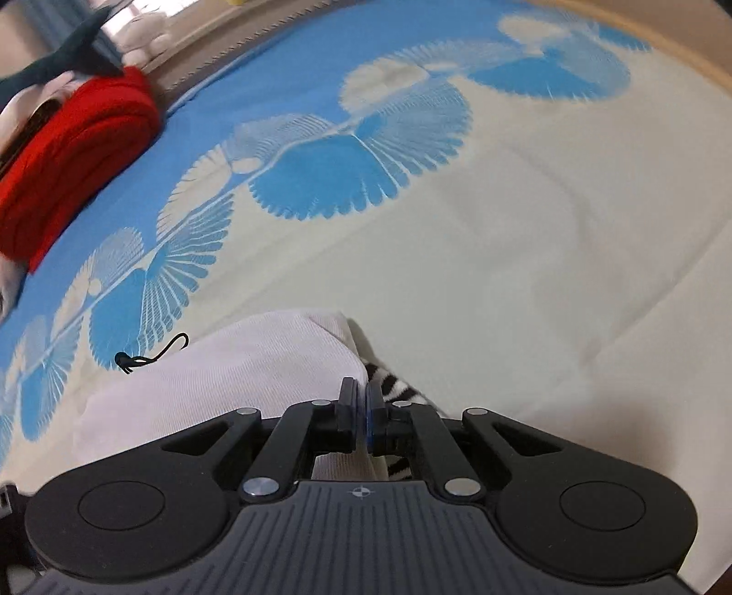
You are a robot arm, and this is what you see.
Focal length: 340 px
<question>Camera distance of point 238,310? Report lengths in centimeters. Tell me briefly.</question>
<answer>The estimated depth of point 238,310 from the camera is 26.6 centimeters.</answer>
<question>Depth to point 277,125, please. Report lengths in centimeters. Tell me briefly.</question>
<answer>The distance between the lens and point 277,125 is 40.8 centimeters.</answer>
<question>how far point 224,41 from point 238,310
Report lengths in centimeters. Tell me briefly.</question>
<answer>Point 238,310 lies at a distance from point 224,41 of about 111.7 centimeters.</answer>
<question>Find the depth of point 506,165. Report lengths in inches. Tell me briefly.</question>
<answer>The distance between the lens and point 506,165 is 9.7 inches.</answer>
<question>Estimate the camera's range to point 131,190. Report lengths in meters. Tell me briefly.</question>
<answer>Relative to the camera, point 131,190 sits at a depth of 0.523 meters.</answer>
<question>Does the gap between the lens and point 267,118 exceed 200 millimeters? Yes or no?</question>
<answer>Yes</answer>
